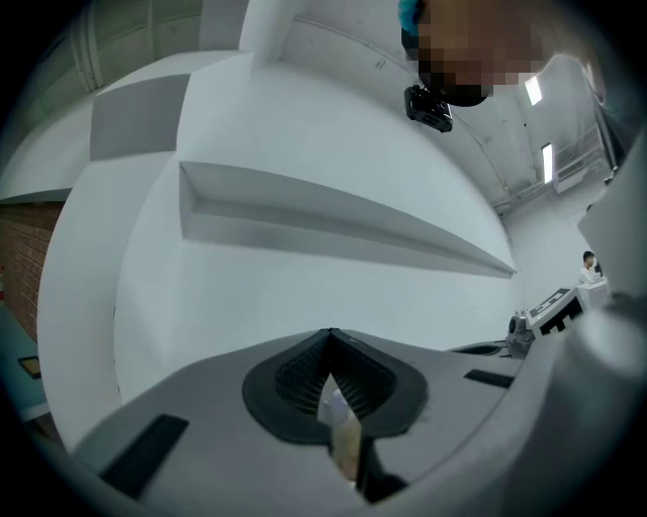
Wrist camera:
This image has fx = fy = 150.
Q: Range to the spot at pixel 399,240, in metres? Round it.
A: That's 0.68 m.
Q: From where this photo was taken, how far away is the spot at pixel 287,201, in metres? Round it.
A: The depth is 0.45 m.
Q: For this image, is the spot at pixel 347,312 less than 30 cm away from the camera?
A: no
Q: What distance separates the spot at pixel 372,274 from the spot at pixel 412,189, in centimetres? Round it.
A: Straight line: 41 cm.
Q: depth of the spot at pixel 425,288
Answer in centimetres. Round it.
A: 66 cm, roughly.
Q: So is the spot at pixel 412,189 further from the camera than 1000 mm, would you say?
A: no
